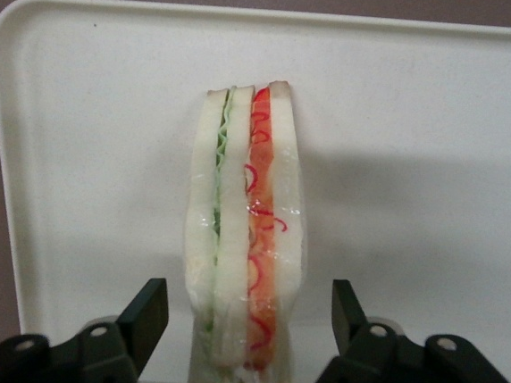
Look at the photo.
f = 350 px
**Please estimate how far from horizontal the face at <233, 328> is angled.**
About 13 deg.

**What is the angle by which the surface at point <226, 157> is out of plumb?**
About 43 deg.

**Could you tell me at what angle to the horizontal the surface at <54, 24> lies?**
About 2 deg.

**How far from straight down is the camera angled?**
About 16 deg.

